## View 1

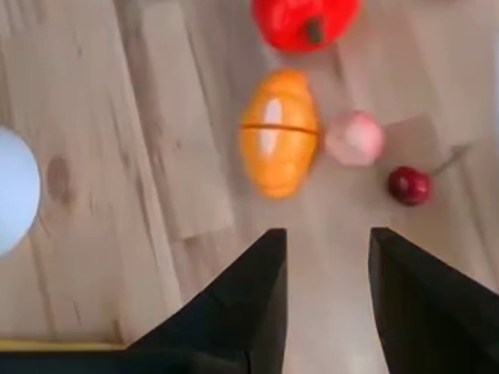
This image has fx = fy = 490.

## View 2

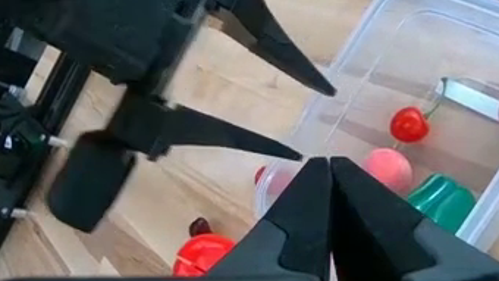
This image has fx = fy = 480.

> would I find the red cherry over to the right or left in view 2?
Right
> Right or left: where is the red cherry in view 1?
Right
